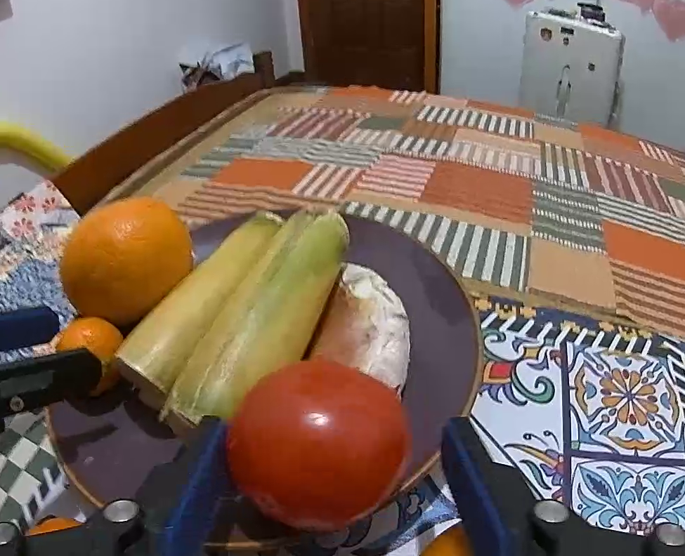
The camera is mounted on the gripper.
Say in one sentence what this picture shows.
A gripper is positioned around a tomato on a dark plate of produce, with a patchwork cloth and a room behind it.
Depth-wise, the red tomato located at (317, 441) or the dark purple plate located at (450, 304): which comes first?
The red tomato.
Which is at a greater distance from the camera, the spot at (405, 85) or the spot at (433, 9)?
The spot at (405, 85).
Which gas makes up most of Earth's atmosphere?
Nitrogen
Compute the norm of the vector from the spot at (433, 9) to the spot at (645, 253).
Approx. 156.2 centimetres.
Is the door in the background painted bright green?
No, it's brown.
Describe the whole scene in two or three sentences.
A dark plate holding a red tomato, pale green and yellow stalk-like pieces, orange fruits and a whitish round item sits on a colorful patterned cloth. Black and blue gripper parts reach in at the bottom and left edges. Behind the plate are a patchwork-patterned covering, a brown wooden door and a pale suitcase-like object by the wall.
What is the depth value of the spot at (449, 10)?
Approx. 163.4 centimetres.
